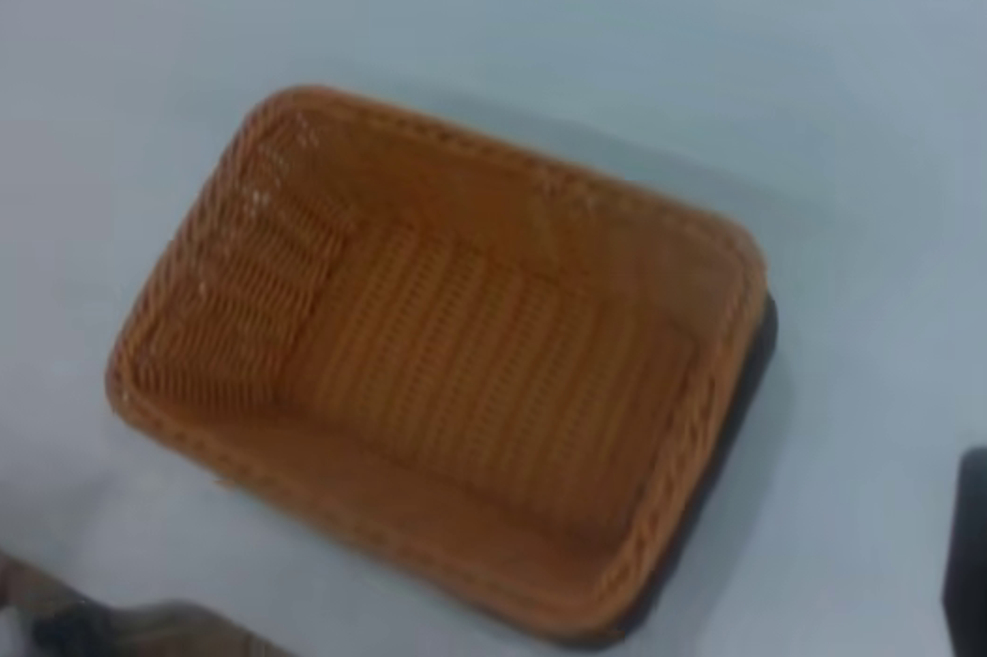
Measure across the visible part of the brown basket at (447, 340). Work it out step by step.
Real size: about 20.1 cm
Opposite edges: (345, 542), (534, 152)
Apparent size = sqrt((534 - 345)^2 + (542 - 152)^2) = 433 px
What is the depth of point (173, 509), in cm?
66.5
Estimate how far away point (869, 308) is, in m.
0.639
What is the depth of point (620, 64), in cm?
76.9
